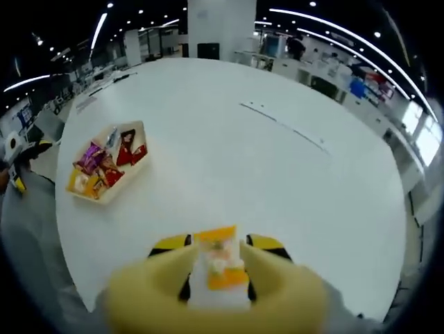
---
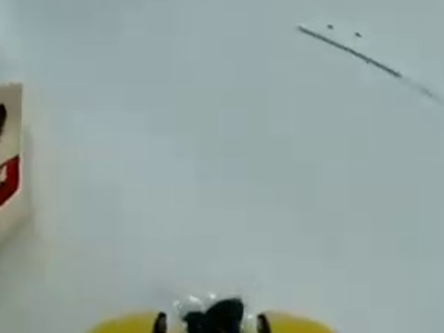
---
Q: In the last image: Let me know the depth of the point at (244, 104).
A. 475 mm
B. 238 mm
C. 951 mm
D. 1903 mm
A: B.
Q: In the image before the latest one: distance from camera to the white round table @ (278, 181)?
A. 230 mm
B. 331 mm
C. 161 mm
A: A.
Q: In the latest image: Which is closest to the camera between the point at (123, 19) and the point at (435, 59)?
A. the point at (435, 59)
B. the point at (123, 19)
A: A.
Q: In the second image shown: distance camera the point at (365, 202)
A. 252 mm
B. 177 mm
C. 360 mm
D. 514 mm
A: B.
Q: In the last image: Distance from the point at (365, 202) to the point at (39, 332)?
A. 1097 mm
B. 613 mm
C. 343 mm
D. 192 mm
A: D.
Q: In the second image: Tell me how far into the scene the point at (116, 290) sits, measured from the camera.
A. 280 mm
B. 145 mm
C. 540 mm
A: B.
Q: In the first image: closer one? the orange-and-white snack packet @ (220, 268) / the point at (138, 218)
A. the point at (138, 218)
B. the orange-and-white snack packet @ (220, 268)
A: B.
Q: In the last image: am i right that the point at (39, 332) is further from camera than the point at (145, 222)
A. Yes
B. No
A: B.
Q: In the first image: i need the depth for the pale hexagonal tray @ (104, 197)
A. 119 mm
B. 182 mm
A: B.
